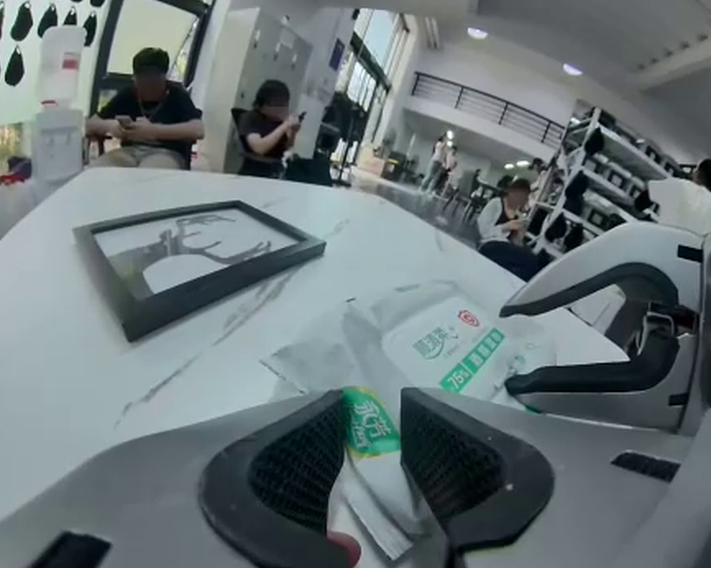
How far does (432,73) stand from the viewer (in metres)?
4.193

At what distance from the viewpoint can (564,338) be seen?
25.6cm

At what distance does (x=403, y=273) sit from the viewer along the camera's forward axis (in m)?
0.295

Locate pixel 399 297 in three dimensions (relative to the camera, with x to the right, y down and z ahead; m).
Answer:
(0.031, 0.010, 0.172)

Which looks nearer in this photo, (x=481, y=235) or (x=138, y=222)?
(x=138, y=222)

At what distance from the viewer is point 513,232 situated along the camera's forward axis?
1799 mm

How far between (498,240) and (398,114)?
457.8 cm

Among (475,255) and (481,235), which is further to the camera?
(481,235)

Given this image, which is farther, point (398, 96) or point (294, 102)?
point (398, 96)

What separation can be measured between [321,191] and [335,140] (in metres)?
3.792

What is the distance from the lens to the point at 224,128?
1.803 metres

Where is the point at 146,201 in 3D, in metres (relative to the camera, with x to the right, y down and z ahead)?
(-0.270, -0.102, 0.258)

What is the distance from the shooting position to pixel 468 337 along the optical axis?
0.505ft

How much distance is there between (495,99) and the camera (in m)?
4.005

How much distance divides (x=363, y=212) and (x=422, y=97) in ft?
19.050

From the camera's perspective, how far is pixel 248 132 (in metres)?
1.524

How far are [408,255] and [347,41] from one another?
464.5 centimetres

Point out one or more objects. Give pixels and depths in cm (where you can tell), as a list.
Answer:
- windows (153, 28)
- white lid label (467, 347): 14.7 cm
